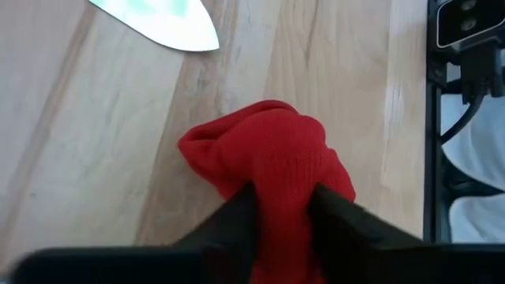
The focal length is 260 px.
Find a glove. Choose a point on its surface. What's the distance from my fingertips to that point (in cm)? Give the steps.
Where the fingertips would meet: at (278, 189), depth ~ 11.0 cm
Glove: at (268, 150), depth ~ 8.9 cm
Ahead = object depth - fingertip depth = 8.9 - 11.0 = -2.1 cm
Right of the fingertips ~ -0.5 cm
Down from the fingertips ~ -1.7 cm
Straight-line distance = sqrt(ahead**2 + right**2 + down**2) = sqrt((-2.1)**2 + (-0.5)**2 + (-1.7)**2) = 2.7 cm
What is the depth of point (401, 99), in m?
0.179
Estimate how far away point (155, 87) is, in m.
0.117
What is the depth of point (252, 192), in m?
0.090
